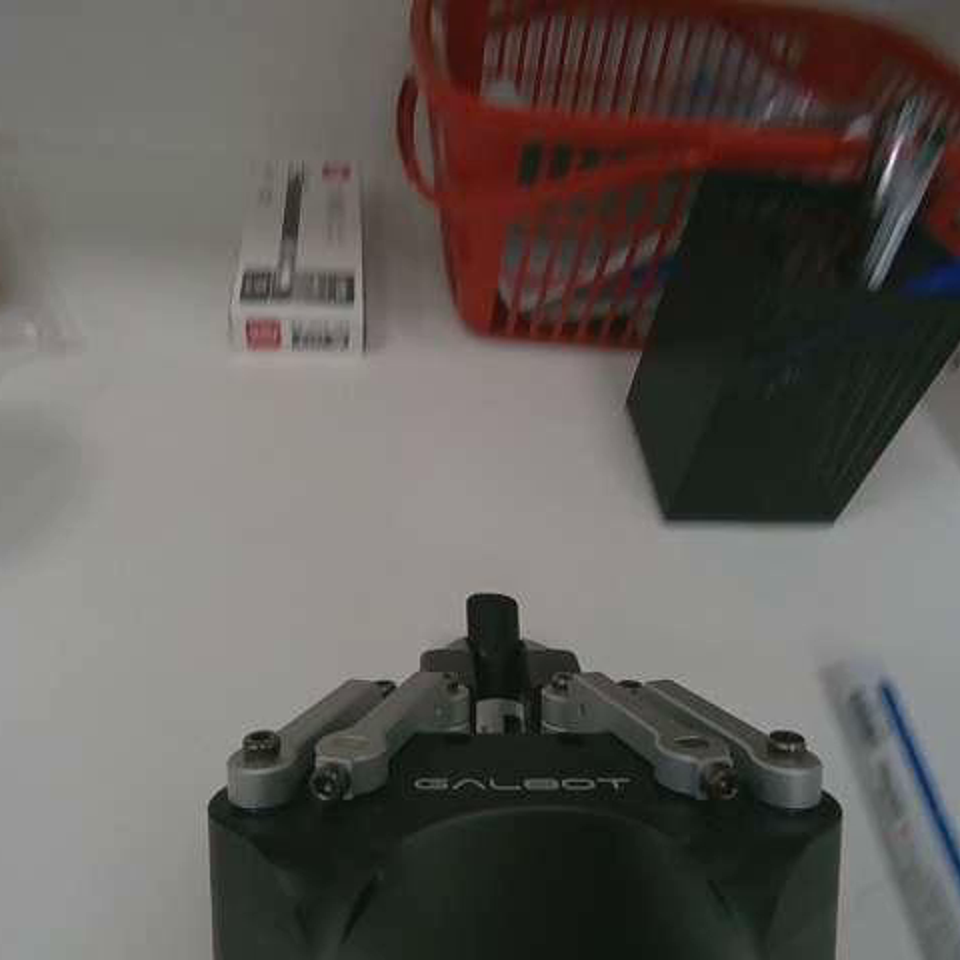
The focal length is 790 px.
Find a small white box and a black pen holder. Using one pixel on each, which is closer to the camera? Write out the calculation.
Small white box: at (299, 261), depth ≈ 34.9 cm
Black pen holder: at (809, 381), depth ≈ 25.3 cm
Compare the depths: 25.3 < 34.9
Closer: black pen holder
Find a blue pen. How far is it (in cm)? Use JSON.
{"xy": [947, 271], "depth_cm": 23.7}
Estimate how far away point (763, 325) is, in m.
0.24
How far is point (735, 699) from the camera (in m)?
0.25
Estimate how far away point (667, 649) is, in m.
0.26
